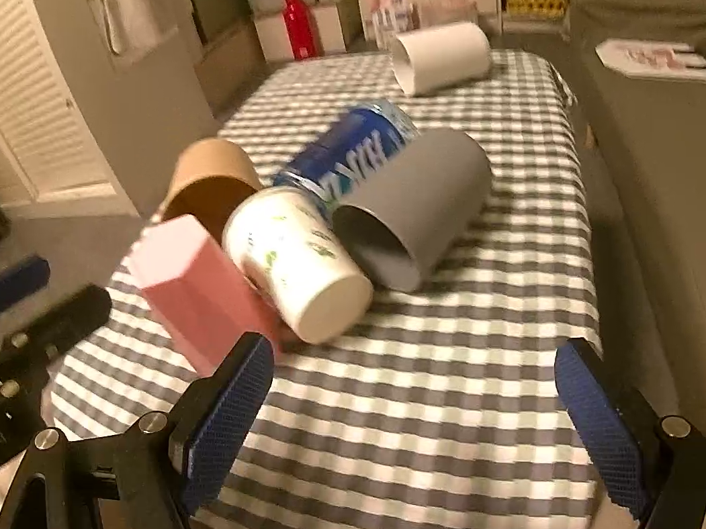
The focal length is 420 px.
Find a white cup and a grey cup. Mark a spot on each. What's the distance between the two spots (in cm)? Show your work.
White cup: pixel (279, 240), depth: about 22.9 cm
Grey cup: pixel (402, 219), depth: about 23.0 cm
Offset across the image: about 7.2 cm
Depth offset = 23.0 - 22.9 = 0.1 cm
Straight-line distance = sqrt(offset across the image^2 + depth offset^2) = sqrt(7.2^2 + 0.1^2) = 7.2 cm
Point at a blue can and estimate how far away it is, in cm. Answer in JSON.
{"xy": [373, 131], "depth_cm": 30.0}
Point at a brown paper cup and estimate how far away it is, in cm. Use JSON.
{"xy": [212, 171], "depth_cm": 25.6}
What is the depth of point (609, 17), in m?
0.972
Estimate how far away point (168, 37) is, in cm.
123.4
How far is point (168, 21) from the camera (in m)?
1.221
